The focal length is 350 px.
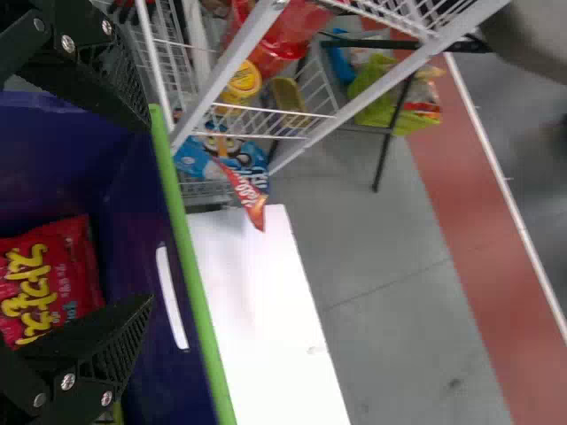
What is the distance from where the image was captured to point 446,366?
4.099 feet

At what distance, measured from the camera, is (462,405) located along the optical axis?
123.1cm

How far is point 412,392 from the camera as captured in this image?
1109 mm

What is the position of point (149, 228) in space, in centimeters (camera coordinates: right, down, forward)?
(-14.1, 1.9, 35.5)

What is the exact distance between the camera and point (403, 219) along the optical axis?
54.81 inches

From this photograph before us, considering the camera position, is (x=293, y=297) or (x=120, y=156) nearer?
(x=120, y=156)

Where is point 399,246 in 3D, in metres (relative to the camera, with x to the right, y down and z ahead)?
(0.421, 0.137, 1.316)

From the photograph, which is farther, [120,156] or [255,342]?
[255,342]

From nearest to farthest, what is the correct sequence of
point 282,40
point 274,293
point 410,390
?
point 282,40 → point 274,293 → point 410,390

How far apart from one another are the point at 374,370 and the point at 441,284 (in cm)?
52.6

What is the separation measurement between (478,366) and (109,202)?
147.1cm

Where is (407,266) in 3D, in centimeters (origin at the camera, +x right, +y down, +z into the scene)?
(45.2, 21.3, 130.9)

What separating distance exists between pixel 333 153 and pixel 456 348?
874 mm

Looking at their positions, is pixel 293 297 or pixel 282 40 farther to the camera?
pixel 293 297

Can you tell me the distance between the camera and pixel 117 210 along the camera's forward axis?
17.19 inches

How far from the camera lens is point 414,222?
1425 millimetres

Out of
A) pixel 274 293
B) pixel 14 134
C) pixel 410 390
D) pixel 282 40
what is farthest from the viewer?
pixel 410 390

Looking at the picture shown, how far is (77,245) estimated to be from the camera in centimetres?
48.1

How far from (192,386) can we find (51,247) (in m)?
0.289

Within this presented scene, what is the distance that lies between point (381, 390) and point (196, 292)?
0.952 meters

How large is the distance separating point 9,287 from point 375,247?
1046mm

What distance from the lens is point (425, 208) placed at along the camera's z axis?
1.505 m

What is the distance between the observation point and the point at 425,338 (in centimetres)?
123.3
